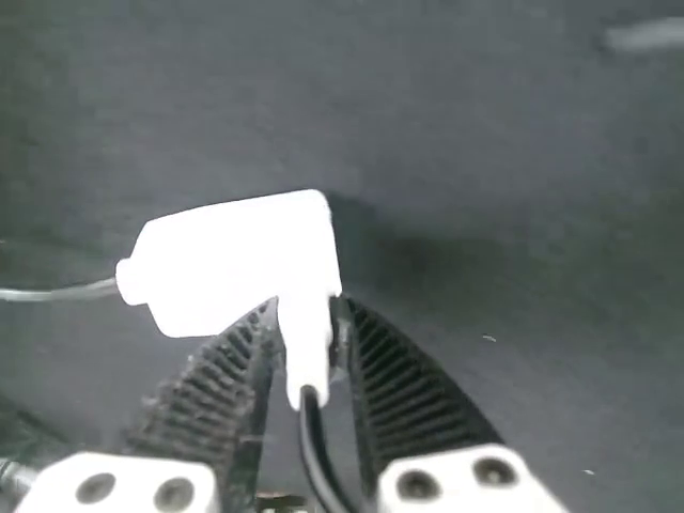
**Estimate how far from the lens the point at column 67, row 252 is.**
0.141 metres

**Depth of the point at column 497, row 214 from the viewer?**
0.122 metres

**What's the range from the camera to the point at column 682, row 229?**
0.120 metres

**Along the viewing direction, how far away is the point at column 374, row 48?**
0.101 metres

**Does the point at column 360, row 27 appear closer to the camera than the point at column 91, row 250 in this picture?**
Yes

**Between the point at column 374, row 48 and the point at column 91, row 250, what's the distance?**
0.097 metres

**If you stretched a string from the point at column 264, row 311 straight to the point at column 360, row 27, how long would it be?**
0.069 metres

